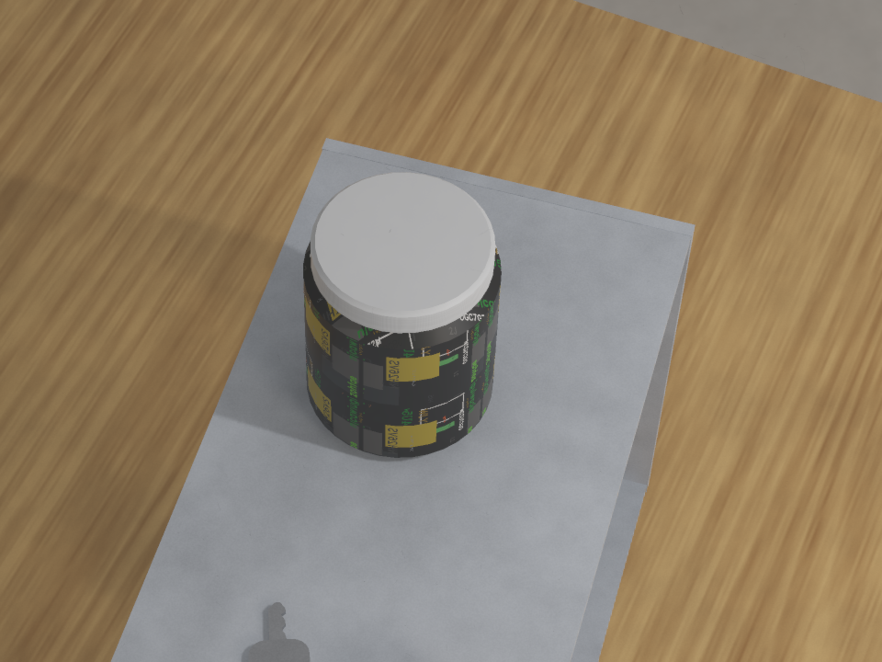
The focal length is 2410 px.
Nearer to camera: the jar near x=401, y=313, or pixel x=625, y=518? jar near x=401, y=313
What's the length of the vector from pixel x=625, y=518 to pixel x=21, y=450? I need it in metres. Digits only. 0.34
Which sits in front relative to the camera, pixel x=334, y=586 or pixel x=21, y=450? pixel x=334, y=586
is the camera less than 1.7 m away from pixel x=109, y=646 Yes.
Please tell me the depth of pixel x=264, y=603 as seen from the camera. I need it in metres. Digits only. 1.05
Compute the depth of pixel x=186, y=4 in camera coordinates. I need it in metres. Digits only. 1.58
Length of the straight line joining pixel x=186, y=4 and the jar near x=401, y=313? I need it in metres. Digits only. 0.62
